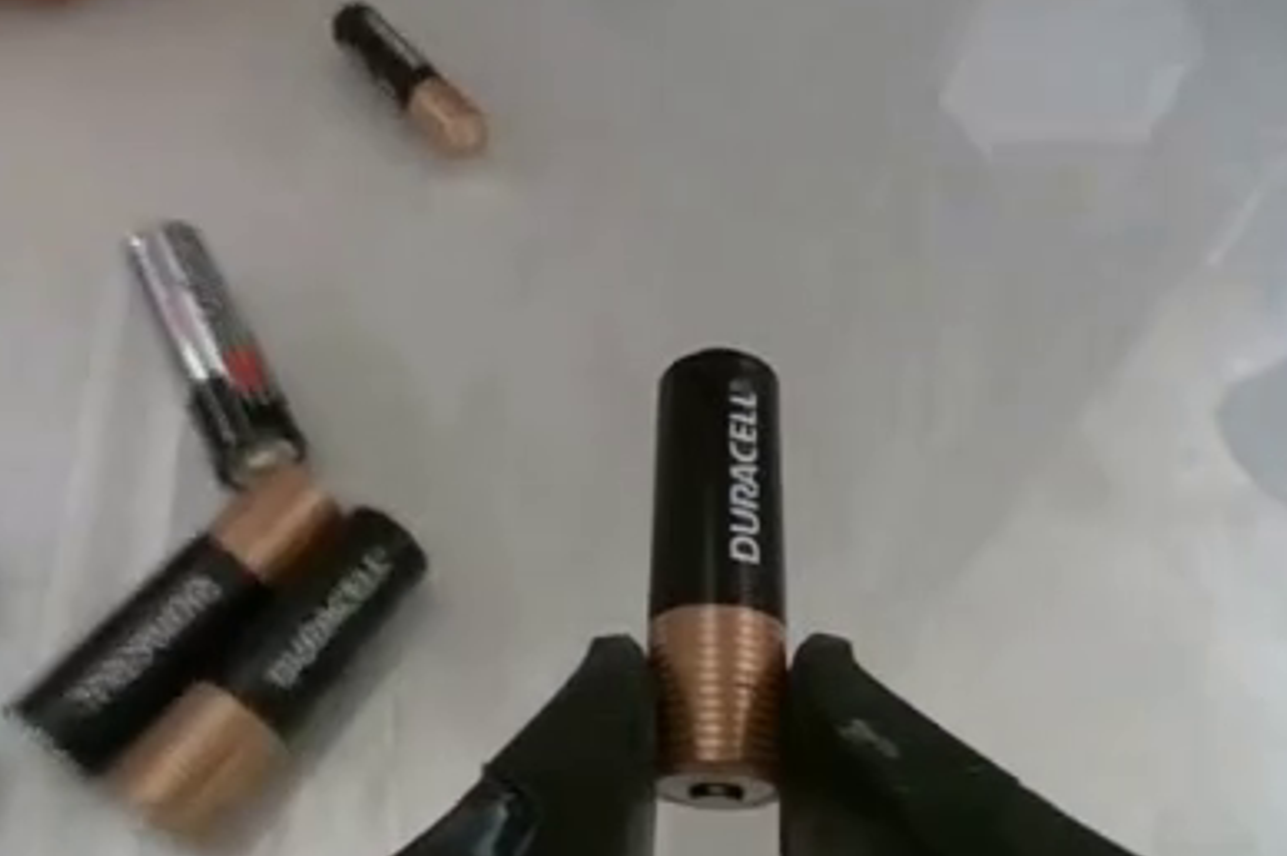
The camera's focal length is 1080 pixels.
How wide is the black-and-copper battery at column 718, row 569, for grasping purposes (inches)? ~0.5 inches
